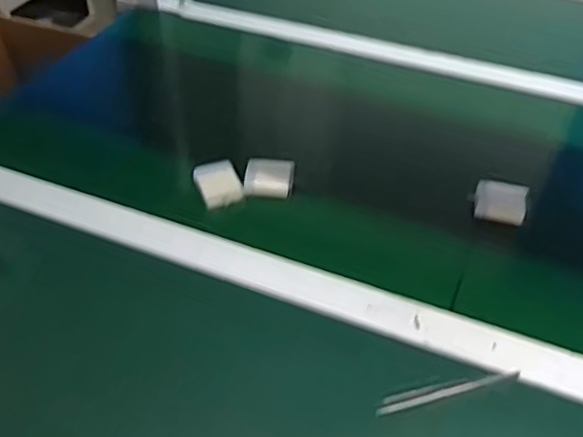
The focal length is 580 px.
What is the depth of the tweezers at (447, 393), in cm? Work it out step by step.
Edge pixels: (377, 408), (519, 370)
Physical span across the line of sight ≈ 11.3 cm
Apparent span = √((519 − 377)² + (408 − 370)²) = 147 px
Depth = focal length × physical span / apparent span = 580 × 11.3 / 147 = 44.6 cm
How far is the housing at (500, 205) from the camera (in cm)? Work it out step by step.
Edge pixels: (472, 198), (526, 208)
Physical span across the line of sight ≈ 5.7 cm
Apparent span = √((526 − 472)² + (208 − 198)²) = 55 px
Depth = focal length × physical span / apparent span = 580 × 5.7 / 55 = 60.1 cm
